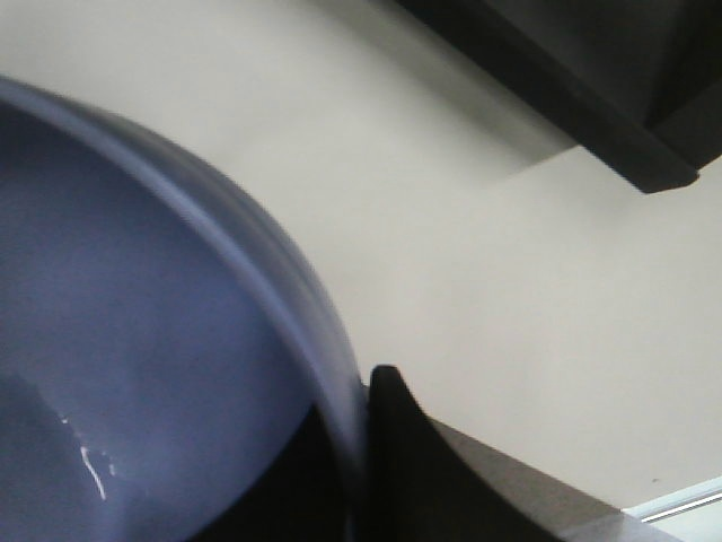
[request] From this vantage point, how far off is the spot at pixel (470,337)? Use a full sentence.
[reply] The camera depth at the spot at pixel (470,337) is 474 millimetres.
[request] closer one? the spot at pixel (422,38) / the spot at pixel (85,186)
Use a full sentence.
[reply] From the camera's viewpoint, the closer of the spot at pixel (422,38) and the spot at pixel (85,186) is the spot at pixel (85,186).
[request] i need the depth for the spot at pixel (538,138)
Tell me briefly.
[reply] The spot at pixel (538,138) sits 339 millimetres from the camera.
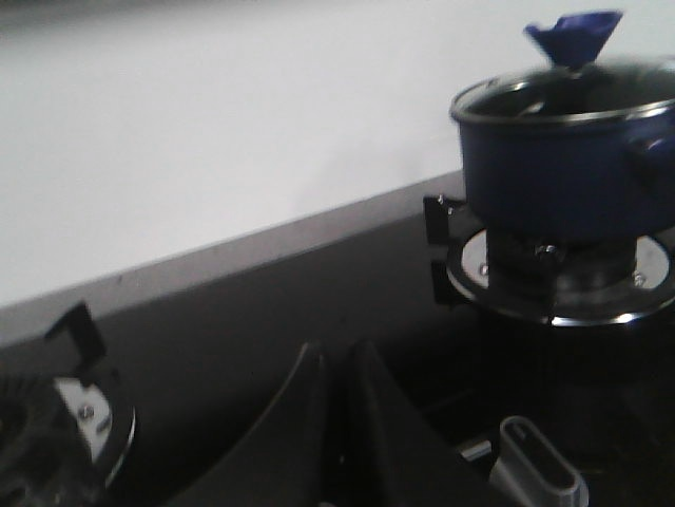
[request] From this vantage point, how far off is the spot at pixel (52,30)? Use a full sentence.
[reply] The camera depth at the spot at pixel (52,30) is 463 millimetres.
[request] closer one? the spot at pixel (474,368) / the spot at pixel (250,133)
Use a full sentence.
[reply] From the camera's viewpoint, the closer of the spot at pixel (474,368) and the spot at pixel (250,133) is the spot at pixel (474,368).
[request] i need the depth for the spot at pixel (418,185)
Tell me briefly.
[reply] The spot at pixel (418,185) sits 661 millimetres from the camera.
